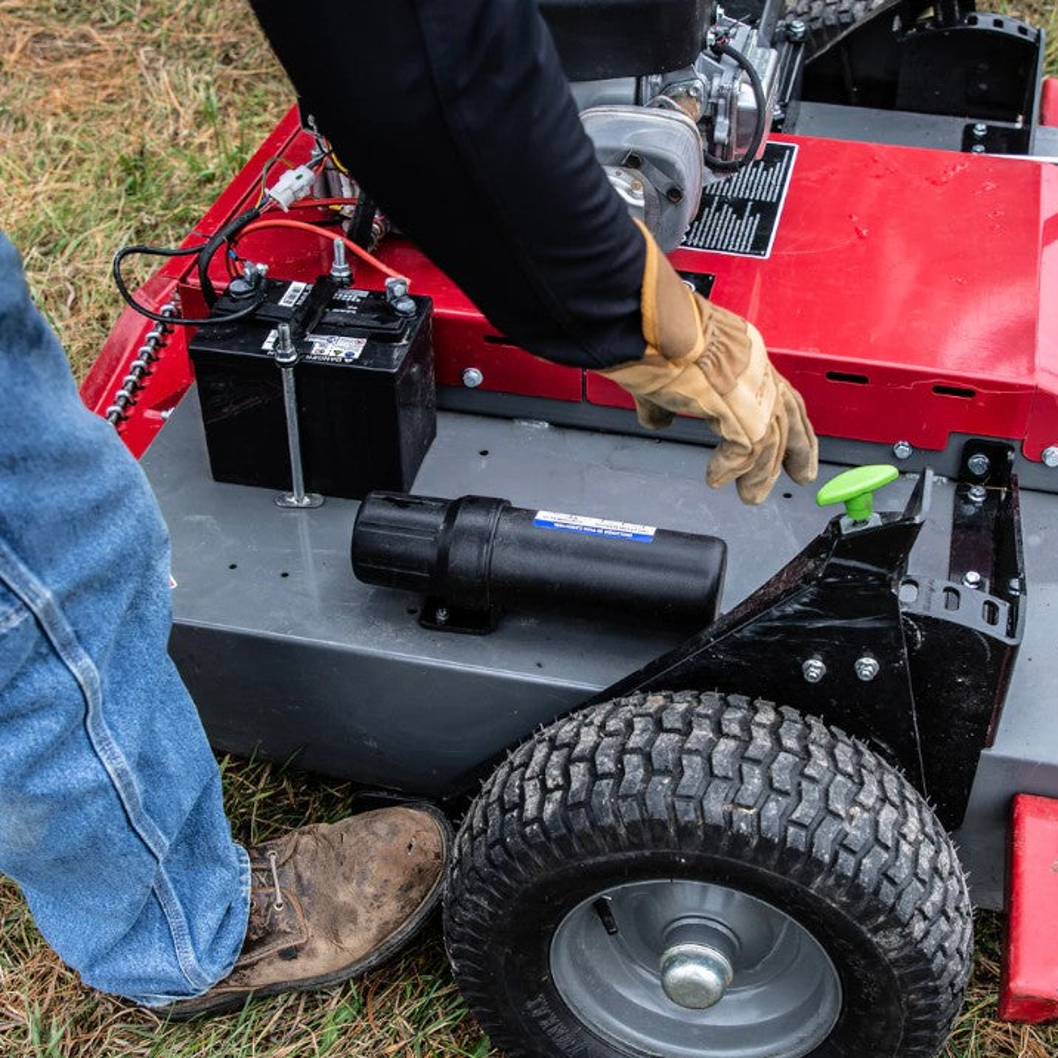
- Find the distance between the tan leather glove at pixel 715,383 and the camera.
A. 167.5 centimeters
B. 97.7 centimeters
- A
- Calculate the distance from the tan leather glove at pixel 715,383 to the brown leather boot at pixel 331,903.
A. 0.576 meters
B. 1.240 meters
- A
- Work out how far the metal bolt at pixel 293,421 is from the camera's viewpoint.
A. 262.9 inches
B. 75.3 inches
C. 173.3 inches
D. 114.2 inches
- B
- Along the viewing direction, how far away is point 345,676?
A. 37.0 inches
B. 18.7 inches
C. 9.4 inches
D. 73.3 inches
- D
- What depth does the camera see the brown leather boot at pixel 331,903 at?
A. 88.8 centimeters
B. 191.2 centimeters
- B
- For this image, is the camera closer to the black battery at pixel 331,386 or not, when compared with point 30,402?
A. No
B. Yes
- A
